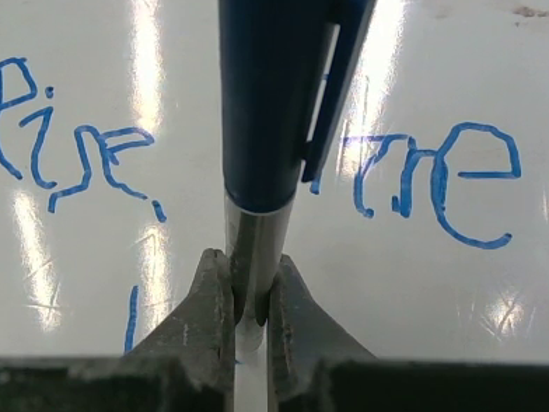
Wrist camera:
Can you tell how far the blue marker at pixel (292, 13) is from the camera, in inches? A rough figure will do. ~2 in
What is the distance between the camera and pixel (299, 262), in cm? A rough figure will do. ~18 cm
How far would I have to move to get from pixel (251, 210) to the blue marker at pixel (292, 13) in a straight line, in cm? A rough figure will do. ~4 cm
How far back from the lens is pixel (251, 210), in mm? ~79 mm
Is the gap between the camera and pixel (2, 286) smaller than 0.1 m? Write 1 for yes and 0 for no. 0
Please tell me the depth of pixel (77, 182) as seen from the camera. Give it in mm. ~203 mm
